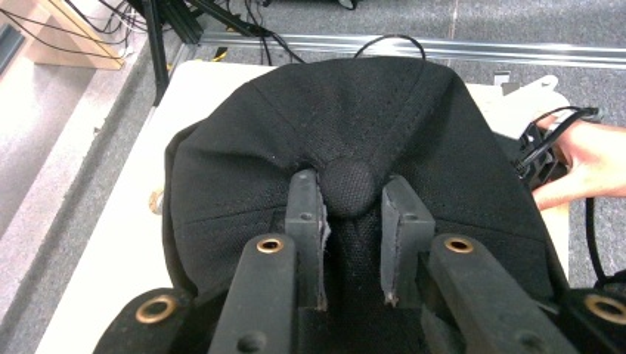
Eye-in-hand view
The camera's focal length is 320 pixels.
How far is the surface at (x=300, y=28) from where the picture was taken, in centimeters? around 137.7 cm
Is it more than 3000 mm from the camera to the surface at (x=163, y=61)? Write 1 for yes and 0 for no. 0
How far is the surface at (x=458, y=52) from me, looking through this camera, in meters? around 1.179 m
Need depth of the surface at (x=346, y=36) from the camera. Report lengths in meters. around 1.312 m
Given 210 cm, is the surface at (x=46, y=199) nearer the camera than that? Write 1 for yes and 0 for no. 1
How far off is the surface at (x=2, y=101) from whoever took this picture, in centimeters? around 158.4 cm
